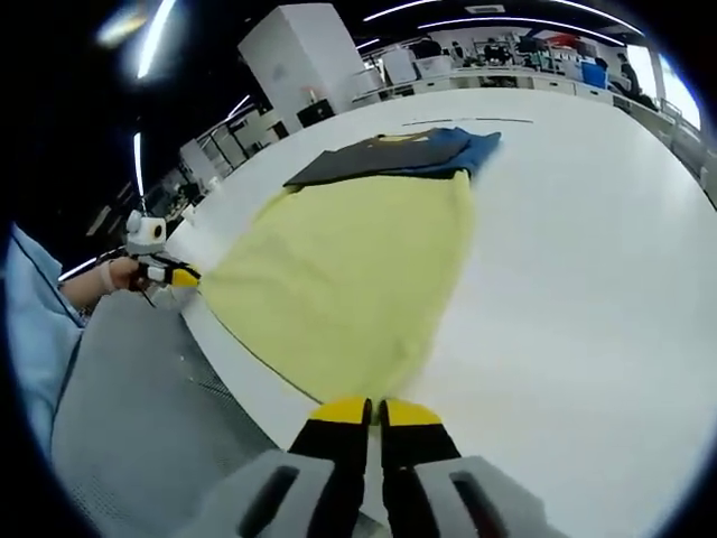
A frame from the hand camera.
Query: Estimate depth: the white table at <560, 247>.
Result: 12.9 cm
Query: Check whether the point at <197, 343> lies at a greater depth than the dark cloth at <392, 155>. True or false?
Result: False
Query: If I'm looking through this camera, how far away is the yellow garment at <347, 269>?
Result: 19.2 cm
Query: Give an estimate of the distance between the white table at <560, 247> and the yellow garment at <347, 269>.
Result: 16.9 cm
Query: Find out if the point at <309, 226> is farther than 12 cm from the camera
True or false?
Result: True
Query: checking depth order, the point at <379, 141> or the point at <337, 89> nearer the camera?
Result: The point at <379, 141>
